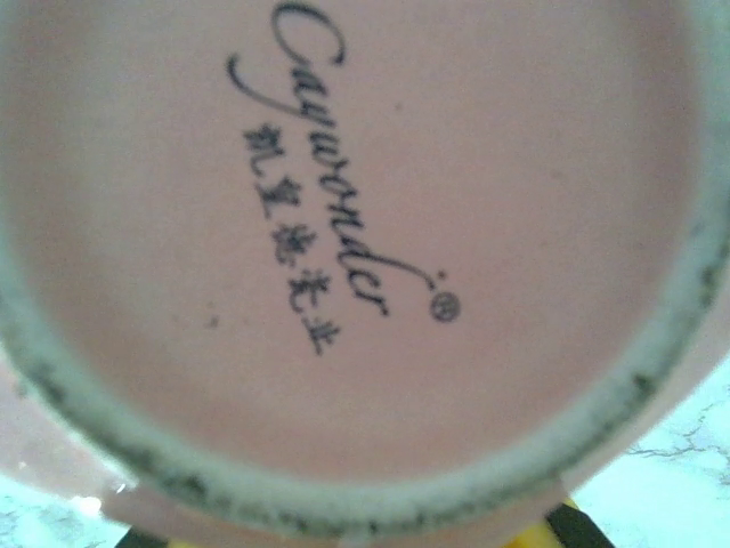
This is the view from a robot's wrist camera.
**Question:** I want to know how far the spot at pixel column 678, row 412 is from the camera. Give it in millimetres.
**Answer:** ~234 millimetres

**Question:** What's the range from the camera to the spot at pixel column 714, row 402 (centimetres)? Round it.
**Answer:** ~23 centimetres

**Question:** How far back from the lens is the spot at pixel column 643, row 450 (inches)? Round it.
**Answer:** ~9 inches

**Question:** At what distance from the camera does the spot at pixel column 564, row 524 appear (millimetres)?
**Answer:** ~57 millimetres

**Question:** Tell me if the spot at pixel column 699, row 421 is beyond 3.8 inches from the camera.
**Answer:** Yes

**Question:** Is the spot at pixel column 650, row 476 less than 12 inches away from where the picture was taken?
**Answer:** Yes

